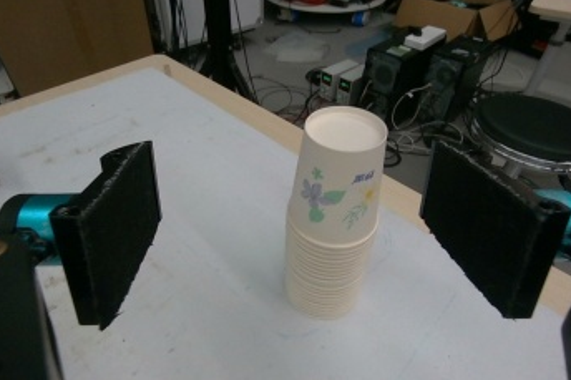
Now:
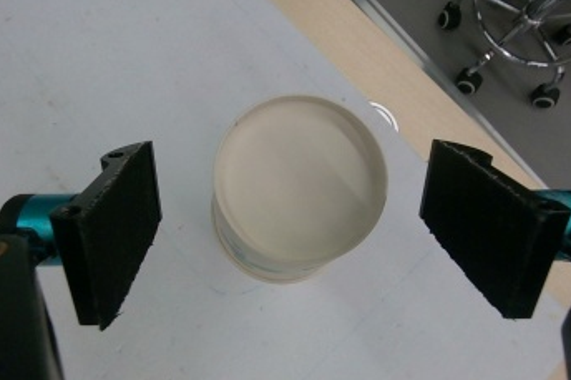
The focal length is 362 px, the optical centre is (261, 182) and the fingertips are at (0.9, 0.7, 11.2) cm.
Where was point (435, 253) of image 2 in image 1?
[460, 294]
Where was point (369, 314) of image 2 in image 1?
[419, 346]
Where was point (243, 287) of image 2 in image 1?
[304, 330]
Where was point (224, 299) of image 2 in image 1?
[289, 341]
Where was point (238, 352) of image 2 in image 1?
out of view
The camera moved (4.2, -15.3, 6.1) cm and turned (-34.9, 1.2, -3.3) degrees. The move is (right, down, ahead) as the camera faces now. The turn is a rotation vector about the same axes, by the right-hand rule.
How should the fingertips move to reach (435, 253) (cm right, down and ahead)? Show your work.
Match in image 1: (460, 294)
Lens distortion: small
Without the rotation = (460, 294) rotated by (34.9, -1.2, 3.3) degrees = (449, 78)
Disparity in y = 78 − 253 = -175 px
Pixels from centre = 78 − 182 = -104 px
Depth = (focal length × move down − pixels from centre × move ahead) ÷ disparity = (362 × (-15.3) − (-104) × 6.1) ÷ (-175) = (-5538.6 − (-634.4)) ÷ (-175) = -4904.2 ÷ (-175) = 28.0 cm
Right of the camera = (x − centre x) × depth ÷ focal length = (435 − 261) × 28.0 ÷ 362 = 13.5 cm
Down from the camera = (y − centre y) × depth ÷ focal length = (253 − 182) × 28.0 ÷ 362 = 5.5 cm
Offset = (right, down, depth) − fingertips = (13.5, 5.5, 28.0) − (0.9, 0.7, 11.2) = (12.6, 4.8, 16.8) cm
If I closed now, would that point be between the fingertips? no
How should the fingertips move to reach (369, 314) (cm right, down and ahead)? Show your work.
Match in image 1: (419, 346)
Lens distortion: small
Without the rotation = (419, 346) rotated by (34.9, -1.2, 3.3) degrees = (395, 122)
Disparity in y = 122 − 314 = -192 px
Pixels from centre = 122 − 182 = -60 px
Depth = (focal length × move down − pixels from centre × move ahead) ÷ disparity = (362 × (-15.3) − (-60) × 6.1) ÷ (-192) = (-5538.6 − (-366)) ÷ (-192) = -5172.6 ÷ (-192) = 26.9 cm
Right of the camera = (x − centre x) × depth ÷ focal length = (369 − 261) × 26.9 ÷ 362 = 8.0 cm
Down from the camera = (y − centre y) × depth ÷ focal length = (314 − 182) × 26.9 ÷ 362 = 9.8 cm
Offset = (right, down, depth) − fingertips = (8.0, 9.8, 26.9) − (0.9, 0.7, 11.2) = (7.1, 9.1, 15.7) cm
If I closed now, would that point be between the fingertips? no
